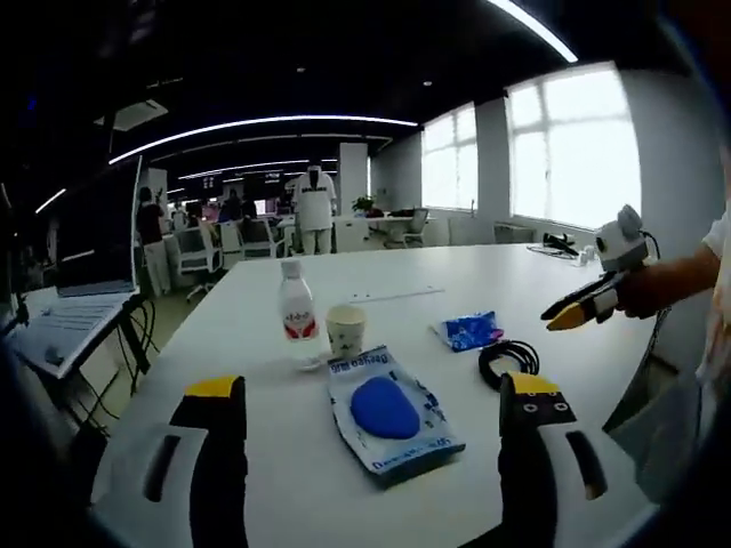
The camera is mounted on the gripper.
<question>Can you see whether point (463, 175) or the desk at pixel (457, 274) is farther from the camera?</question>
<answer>point (463, 175)</answer>
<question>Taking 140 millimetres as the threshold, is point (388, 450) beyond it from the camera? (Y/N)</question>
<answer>Y</answer>
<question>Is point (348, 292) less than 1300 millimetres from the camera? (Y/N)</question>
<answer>Y</answer>
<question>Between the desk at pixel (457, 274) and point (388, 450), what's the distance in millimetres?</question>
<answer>715</answer>
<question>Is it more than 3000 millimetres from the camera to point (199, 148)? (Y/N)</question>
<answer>Y</answer>
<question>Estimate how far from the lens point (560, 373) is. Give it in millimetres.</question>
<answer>285</answer>
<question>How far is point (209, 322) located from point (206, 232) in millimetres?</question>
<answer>2434</answer>
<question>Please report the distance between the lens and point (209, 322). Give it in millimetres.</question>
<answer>481</answer>
